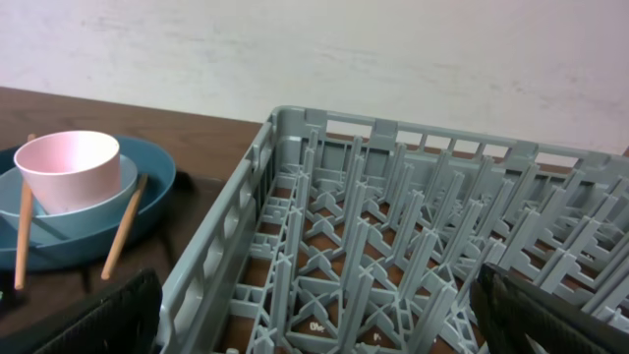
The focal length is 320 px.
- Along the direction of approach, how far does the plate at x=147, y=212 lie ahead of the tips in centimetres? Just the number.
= 18.1
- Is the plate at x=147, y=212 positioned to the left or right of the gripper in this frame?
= left
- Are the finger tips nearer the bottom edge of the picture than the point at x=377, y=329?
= no
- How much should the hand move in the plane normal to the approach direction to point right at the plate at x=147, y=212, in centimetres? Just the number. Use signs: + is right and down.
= (-15.3, 8.3)
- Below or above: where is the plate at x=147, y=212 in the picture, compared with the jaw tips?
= above
